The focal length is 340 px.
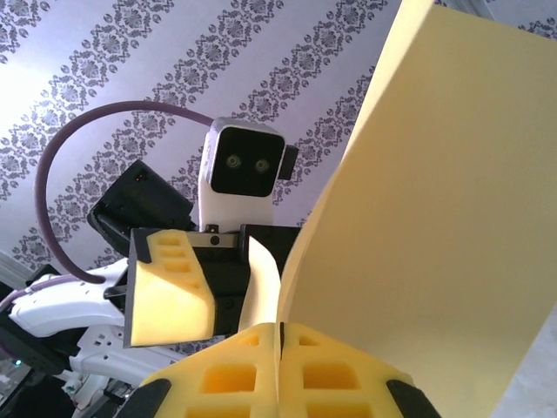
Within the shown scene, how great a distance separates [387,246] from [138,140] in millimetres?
639

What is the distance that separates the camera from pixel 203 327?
0.432ft

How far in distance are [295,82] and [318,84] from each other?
4.7 cm

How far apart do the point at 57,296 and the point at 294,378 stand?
413 millimetres

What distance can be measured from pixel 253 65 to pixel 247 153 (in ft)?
1.71

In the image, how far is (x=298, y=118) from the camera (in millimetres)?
708

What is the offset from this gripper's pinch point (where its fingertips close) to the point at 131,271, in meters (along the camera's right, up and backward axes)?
(-0.065, 0.010, -0.055)

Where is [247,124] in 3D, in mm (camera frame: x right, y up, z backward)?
(-19, 54, -209)

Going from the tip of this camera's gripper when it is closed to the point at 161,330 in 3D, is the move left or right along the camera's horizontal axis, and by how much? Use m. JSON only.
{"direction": "left", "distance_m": 0.048}

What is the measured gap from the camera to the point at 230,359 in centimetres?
7.2

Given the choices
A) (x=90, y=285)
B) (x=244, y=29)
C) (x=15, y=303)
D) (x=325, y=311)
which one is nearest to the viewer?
(x=325, y=311)

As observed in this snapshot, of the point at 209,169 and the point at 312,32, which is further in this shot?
the point at 312,32

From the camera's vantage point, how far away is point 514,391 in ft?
1.15

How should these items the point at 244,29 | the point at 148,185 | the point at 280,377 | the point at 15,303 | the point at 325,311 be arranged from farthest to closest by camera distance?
1. the point at 244,29
2. the point at 15,303
3. the point at 148,185
4. the point at 325,311
5. the point at 280,377

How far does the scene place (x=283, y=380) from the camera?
6.3 cm

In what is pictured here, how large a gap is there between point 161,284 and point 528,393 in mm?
393

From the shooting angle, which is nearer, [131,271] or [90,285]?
[131,271]

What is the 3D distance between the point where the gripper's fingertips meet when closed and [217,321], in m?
0.12

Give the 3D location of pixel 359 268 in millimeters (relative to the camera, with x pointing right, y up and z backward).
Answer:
(31, -21, -131)

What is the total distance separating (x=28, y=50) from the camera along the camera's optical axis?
0.61m

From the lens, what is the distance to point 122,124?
0.65 metres

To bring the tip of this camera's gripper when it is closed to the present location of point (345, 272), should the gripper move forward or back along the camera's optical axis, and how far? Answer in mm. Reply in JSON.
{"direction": "forward", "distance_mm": 37}

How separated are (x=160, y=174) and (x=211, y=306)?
607 mm

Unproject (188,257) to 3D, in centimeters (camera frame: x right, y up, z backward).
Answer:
(-4.1, -2.0, -15.7)

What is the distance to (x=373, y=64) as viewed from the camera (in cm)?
69.8

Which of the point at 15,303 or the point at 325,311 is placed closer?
the point at 325,311

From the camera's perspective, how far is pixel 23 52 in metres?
0.61
